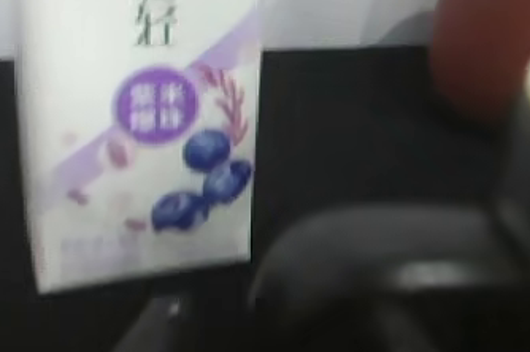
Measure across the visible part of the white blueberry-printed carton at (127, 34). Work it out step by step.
Actual span ≈ 5.4 cm
Edges: (16, 44), (260, 23)
Span in the image = √((260 - 16)² + (44 - 23)²) = 245 px
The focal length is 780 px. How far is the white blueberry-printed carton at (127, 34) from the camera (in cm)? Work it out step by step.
Distance = focal length × actual span / span in the image = 780 × 5.4 / 245 = 17.2 cm
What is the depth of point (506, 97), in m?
0.273
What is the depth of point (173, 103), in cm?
17.6
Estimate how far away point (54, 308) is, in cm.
18.1
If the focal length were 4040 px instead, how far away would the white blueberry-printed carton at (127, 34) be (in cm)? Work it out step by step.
Distance = focal length × actual span / span in the image = 4040 × 5.4 / 245 = 89.0 cm
